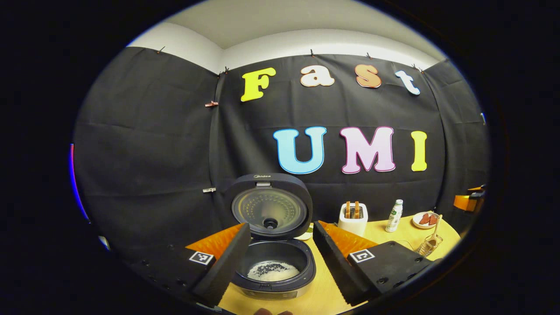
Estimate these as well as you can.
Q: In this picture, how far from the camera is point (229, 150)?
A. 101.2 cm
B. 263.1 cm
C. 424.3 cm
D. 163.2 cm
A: A
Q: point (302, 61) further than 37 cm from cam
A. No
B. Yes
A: B
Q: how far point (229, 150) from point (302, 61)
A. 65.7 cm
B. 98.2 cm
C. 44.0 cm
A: B
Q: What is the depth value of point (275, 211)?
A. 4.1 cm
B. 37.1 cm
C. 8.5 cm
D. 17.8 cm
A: B
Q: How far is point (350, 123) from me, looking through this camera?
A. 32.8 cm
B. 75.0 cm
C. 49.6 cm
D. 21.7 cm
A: B
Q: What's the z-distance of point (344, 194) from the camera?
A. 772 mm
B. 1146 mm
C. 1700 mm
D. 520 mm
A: A
